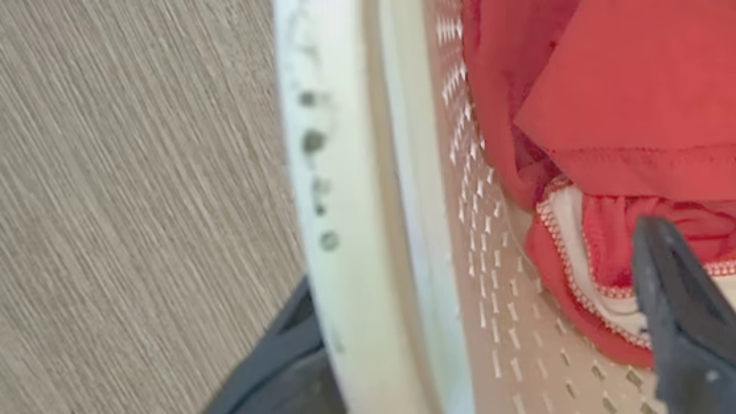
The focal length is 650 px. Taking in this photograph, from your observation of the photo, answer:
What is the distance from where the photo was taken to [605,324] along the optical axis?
200mm

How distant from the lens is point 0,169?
0.263 metres

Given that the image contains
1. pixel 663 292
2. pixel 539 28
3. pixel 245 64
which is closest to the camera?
pixel 663 292

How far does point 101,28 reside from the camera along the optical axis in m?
0.244

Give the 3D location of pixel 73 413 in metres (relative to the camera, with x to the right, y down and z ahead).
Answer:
(-0.113, 0.080, 0.292)

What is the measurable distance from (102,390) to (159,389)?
0.022 metres

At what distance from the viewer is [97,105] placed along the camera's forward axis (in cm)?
25.2

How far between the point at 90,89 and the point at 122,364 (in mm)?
107

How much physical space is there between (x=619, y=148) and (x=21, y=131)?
0.209 meters

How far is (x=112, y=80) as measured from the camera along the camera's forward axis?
249mm

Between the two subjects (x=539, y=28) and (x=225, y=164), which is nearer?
(x=539, y=28)

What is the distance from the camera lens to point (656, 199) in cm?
17.3

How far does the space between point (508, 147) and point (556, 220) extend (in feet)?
0.092

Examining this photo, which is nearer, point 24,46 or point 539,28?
point 539,28

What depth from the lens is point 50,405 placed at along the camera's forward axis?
0.292m

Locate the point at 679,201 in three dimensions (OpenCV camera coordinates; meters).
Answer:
(0.087, -0.001, 0.170)

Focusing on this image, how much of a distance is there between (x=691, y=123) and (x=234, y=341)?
0.193m

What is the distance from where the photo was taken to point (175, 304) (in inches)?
10.72

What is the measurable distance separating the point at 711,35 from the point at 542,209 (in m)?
0.077

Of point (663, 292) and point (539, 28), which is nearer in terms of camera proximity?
point (663, 292)

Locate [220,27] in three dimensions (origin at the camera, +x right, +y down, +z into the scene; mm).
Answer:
(-51, -64, 239)

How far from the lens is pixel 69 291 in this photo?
0.275 m

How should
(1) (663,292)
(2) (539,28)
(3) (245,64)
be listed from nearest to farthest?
(1) (663,292) → (2) (539,28) → (3) (245,64)
